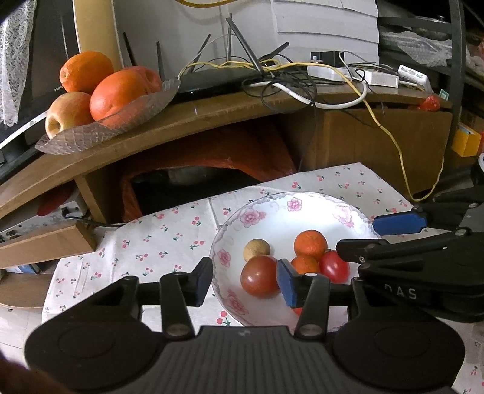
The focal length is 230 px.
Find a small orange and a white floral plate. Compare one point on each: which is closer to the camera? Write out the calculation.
Small orange: pixel (310, 242), depth ≈ 21.6 cm
White floral plate: pixel (276, 218), depth ≈ 27.6 cm
Compare the depths: 21.6 < 27.6
Closer: small orange
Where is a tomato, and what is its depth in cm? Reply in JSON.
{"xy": [257, 277], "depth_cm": 19.1}
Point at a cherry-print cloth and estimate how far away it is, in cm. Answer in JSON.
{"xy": [155, 245], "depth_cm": 28.9}
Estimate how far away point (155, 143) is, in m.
0.264
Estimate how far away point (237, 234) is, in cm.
25.8
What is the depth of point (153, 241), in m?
0.294
